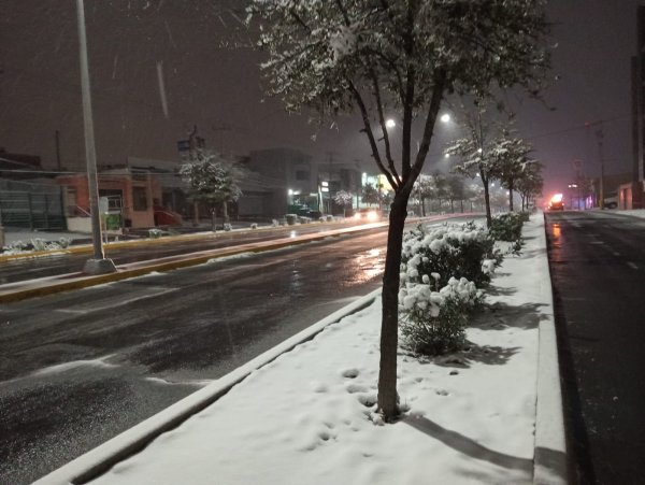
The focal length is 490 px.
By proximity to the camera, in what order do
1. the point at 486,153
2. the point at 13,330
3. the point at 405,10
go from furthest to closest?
the point at 486,153, the point at 13,330, the point at 405,10

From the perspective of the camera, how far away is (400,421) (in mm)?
3639

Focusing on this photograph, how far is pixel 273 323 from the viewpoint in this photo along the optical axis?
7395 millimetres

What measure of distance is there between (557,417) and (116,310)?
7.52m

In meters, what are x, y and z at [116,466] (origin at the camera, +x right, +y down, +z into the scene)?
(-1.32, 1.43, 3.12)

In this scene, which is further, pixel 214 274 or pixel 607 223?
pixel 607 223

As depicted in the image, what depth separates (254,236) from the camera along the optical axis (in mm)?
31844

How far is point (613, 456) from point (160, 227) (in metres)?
42.6

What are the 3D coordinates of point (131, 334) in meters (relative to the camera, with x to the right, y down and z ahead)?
(-2.71, 1.31, 6.93)

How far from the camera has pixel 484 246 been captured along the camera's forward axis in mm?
8219

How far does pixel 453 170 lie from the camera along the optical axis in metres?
21.0

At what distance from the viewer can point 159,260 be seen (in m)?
16.2

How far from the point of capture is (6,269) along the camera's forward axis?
56.1ft

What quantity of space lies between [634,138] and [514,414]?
8180 centimetres

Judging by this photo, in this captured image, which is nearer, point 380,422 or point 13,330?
point 380,422

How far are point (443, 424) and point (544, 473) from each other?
83 cm

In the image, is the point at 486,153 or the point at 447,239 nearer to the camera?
the point at 447,239

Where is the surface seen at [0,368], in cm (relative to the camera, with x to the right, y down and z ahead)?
(-368, 144, 557)

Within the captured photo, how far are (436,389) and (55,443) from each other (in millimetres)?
3037

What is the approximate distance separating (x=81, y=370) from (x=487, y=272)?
576 centimetres

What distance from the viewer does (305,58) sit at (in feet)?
12.8

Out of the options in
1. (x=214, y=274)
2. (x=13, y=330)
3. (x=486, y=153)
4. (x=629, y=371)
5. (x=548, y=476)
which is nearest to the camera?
(x=548, y=476)

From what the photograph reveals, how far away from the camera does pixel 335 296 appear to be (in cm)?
962
